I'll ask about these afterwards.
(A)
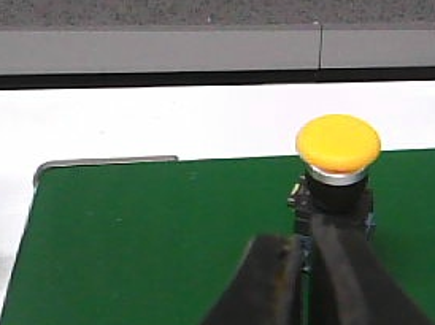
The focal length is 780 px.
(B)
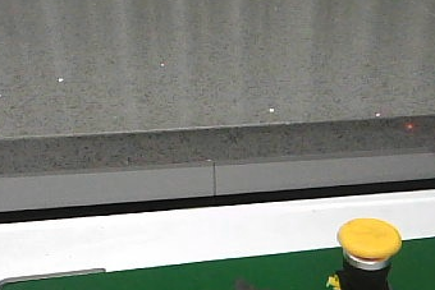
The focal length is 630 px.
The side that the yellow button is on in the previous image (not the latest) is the right.
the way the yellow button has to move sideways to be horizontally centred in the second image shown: left.
